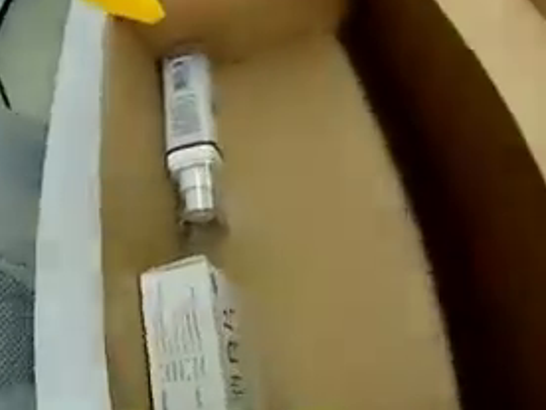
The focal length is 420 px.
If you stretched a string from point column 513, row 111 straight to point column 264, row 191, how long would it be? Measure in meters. 0.139
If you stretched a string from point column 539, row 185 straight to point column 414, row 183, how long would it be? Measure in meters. 0.097
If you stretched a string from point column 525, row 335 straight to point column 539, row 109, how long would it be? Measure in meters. 0.088
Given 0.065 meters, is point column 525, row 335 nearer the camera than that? no
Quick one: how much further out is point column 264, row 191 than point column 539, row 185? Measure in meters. 0.110
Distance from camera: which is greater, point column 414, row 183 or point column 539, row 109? point column 414, row 183
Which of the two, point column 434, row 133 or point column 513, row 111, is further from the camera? point column 434, row 133
